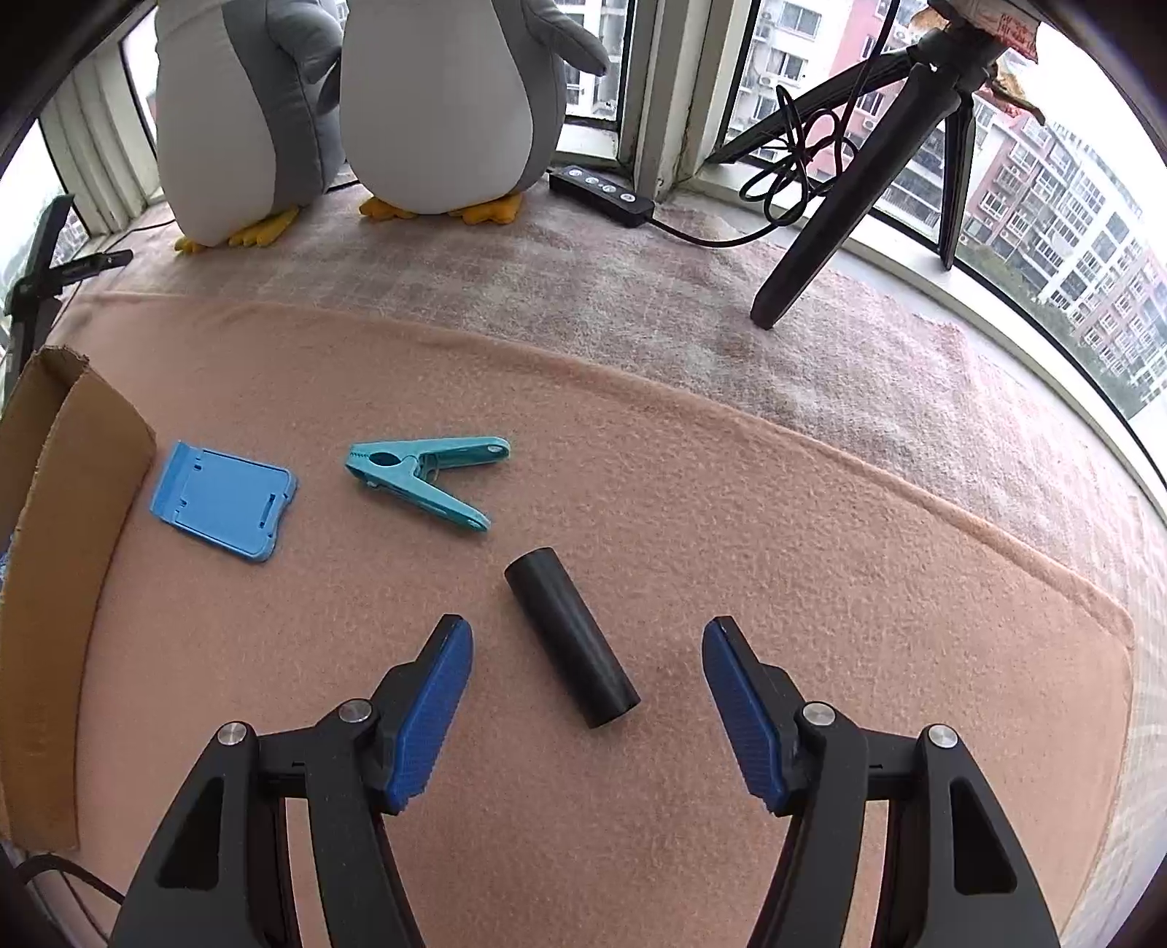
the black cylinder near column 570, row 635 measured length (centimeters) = 5
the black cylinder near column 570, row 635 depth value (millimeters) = 116
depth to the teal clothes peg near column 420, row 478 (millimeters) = 139
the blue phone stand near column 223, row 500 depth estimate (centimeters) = 13
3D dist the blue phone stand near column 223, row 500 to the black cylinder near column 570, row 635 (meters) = 0.14
